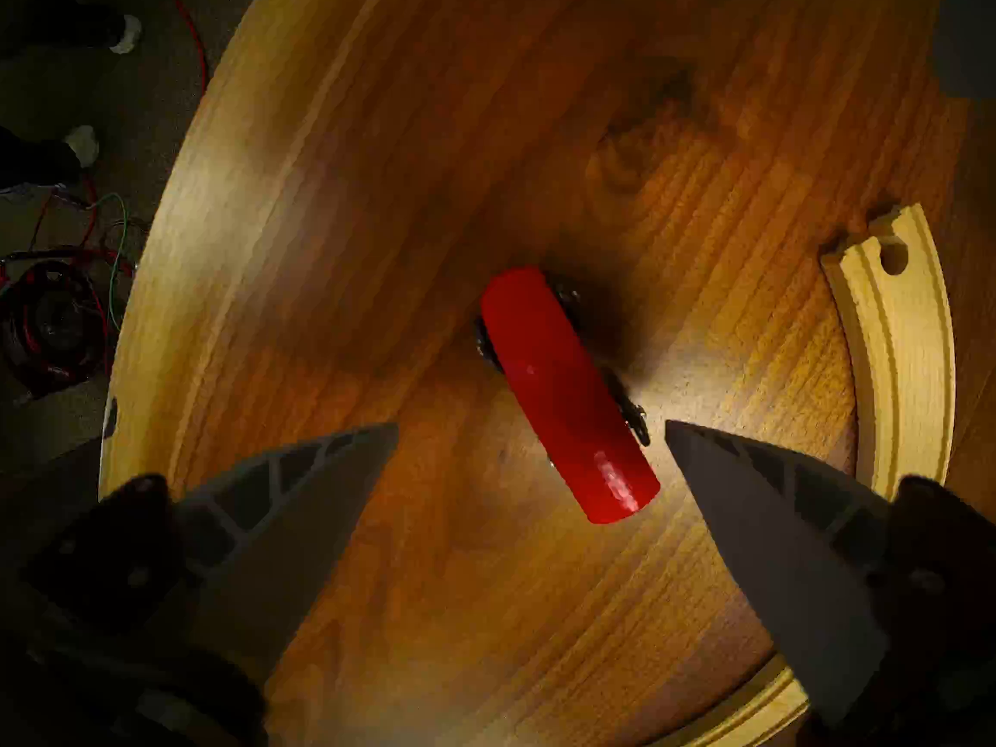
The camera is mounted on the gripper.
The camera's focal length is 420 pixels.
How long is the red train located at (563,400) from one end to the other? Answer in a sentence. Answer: I make the red train located at (563,400) about 0.075 m.
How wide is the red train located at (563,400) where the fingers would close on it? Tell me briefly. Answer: Around 0.023 m across.
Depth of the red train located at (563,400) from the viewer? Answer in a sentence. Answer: The camera is 0.104 m from the red train located at (563,400).
